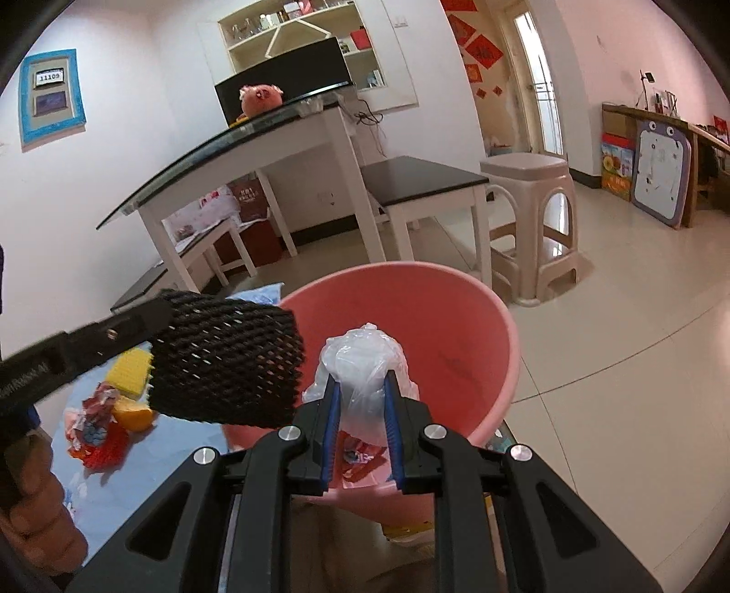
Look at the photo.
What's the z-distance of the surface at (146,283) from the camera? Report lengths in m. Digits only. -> 0.904
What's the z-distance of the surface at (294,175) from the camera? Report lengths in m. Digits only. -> 1.658
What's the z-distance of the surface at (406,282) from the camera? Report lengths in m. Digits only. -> 0.270
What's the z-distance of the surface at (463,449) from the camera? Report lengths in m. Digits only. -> 0.071
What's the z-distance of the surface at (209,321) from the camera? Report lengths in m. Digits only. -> 0.137
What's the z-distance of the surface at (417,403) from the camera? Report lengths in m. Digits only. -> 0.096
